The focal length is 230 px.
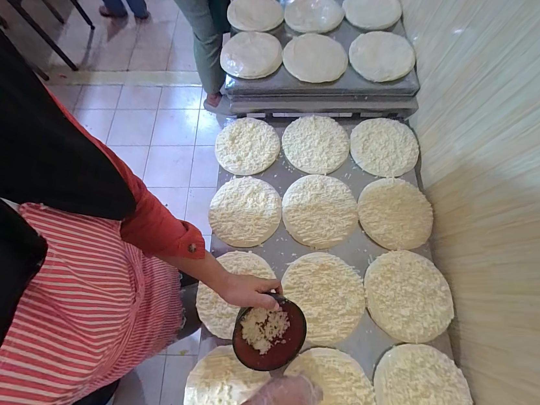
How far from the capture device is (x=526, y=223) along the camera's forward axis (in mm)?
418

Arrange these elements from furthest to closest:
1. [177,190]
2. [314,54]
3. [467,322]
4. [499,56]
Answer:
[177,190] > [314,54] > [467,322] > [499,56]

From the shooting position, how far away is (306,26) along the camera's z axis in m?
0.833

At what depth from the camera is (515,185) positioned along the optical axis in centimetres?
44.0

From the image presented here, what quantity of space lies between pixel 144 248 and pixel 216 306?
265mm

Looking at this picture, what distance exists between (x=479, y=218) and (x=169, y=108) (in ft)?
6.217

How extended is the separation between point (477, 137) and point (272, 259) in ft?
1.826

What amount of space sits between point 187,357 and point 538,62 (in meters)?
1.548

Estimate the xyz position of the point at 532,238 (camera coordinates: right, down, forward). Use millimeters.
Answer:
(458, 64, 410)

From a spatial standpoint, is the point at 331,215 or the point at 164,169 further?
the point at 164,169

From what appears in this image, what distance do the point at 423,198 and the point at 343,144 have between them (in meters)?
0.273

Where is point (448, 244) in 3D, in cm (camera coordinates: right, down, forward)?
(46.2, 10.8, 60.9)

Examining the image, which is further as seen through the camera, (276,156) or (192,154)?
(192,154)

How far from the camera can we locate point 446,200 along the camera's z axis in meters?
0.621

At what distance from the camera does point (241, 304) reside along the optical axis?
0.422 meters

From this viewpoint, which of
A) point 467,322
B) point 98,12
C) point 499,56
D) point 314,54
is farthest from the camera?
point 98,12

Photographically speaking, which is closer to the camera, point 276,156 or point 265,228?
point 265,228

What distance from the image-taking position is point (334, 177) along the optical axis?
2.298 ft

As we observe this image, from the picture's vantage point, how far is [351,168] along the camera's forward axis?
0.719 meters

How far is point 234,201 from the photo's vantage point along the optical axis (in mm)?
664

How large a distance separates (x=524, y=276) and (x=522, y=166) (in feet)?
0.657

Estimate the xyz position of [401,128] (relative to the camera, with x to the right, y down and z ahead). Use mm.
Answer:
(421, -238, 752)

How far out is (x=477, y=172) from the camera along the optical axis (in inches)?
20.76
